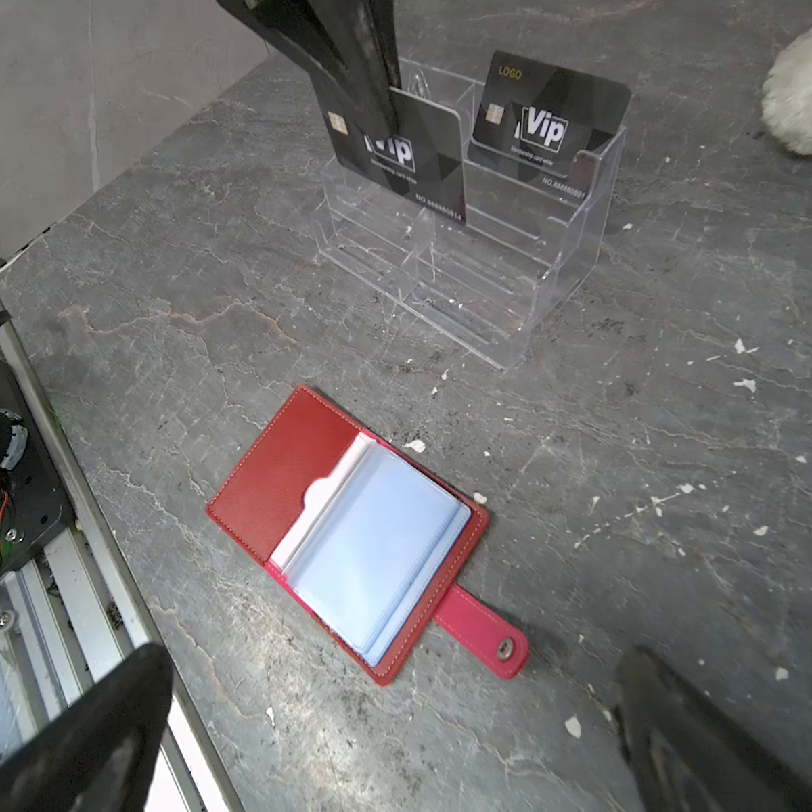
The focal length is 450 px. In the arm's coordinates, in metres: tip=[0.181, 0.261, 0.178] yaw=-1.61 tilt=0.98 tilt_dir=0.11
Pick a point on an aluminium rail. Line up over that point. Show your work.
Aluminium rail: pixel (55, 562)
Spot straight below the gripper: (459, 667)
Offset right in the picture ≈ -0.279 m
Offset up in the picture ≈ 0.063 m
Picture right, in the arm's axes = (cos(yaw), sin(yaw)) = (cos(-1.61), sin(-1.61)) = (-0.039, -0.999)
Picture up, in the arm's axes = (-sin(yaw), cos(yaw)) = (0.999, -0.039)
Move = offset right × picture right + offset up × picture up = -0.279 × (-0.039, -0.999) + 0.063 × (0.999, -0.039) = (0.074, 0.276) m
Target = tip + move = (0.181, 0.261) + (0.074, 0.276) = (0.255, 0.537) m
Length of the move = √(0.074² + 0.276²) = 0.286 m
Lined up to begin with (within 0.02 m)? 0.286 ≥ 0.02, so no
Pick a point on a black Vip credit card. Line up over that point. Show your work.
Black Vip credit card: pixel (407, 158)
Spot straight below the gripper: (459, 667)
Offset right in the picture ≈ 0.003 m
Offset up in the picture ≈ 0.190 m
Picture right, in the arm's axes = (cos(yaw), sin(yaw)) = (cos(-1.61), sin(-1.61)) = (-0.039, -0.999)
Picture up, in the arm's axes = (-sin(yaw), cos(yaw)) = (0.999, -0.039)
Move = offset right × picture right + offset up × picture up = 0.003 × (-0.039, -0.999) + 0.190 × (0.999, -0.039) = (0.190, -0.010) m
Target = tip + move = (0.181, 0.261) + (0.190, -0.010) = (0.371, 0.251) m
Length of the move = √(0.190² + (-0.010)²) = 0.190 m
Lined up to begin with (within 0.02 m)? 0.190 ≥ 0.02, so no
